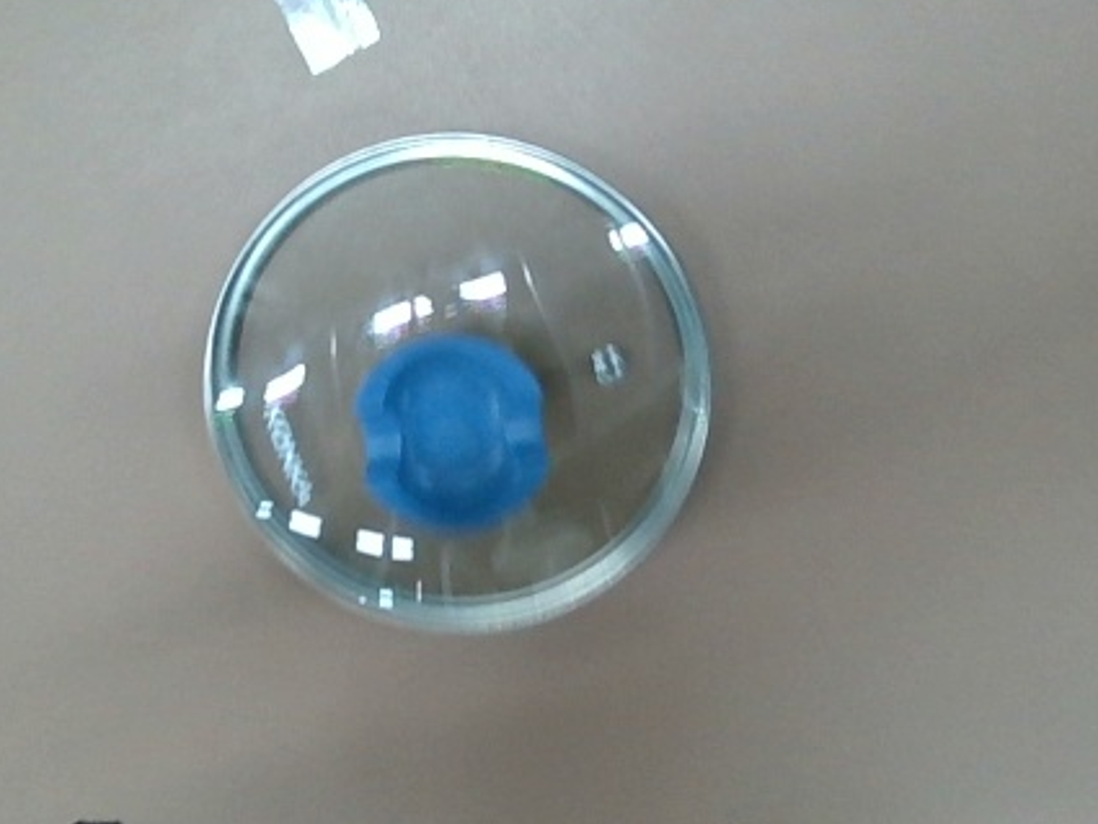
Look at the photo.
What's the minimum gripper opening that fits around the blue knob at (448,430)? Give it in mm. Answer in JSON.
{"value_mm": 54}

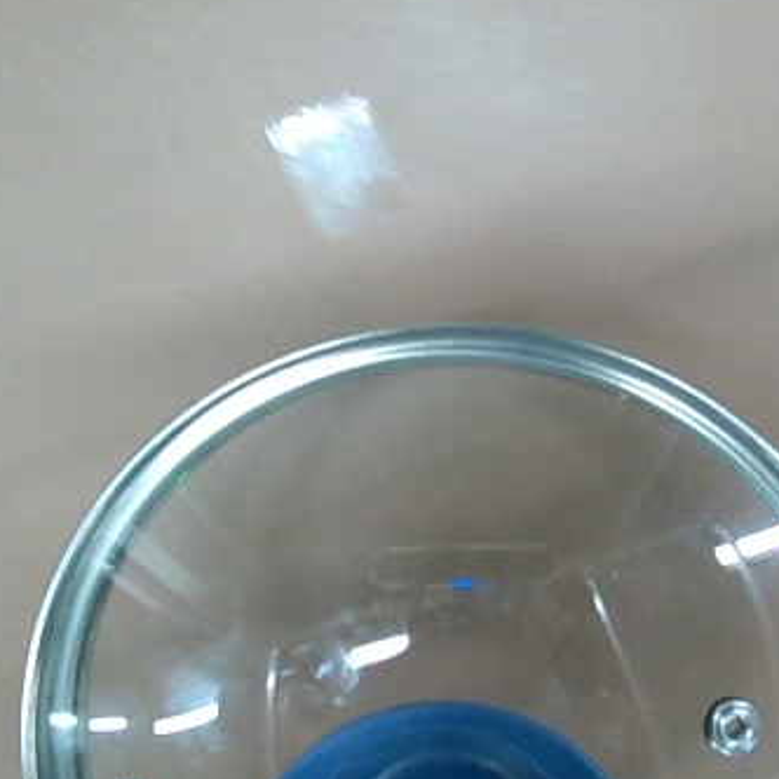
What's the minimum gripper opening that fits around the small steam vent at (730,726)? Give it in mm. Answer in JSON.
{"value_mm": 17}

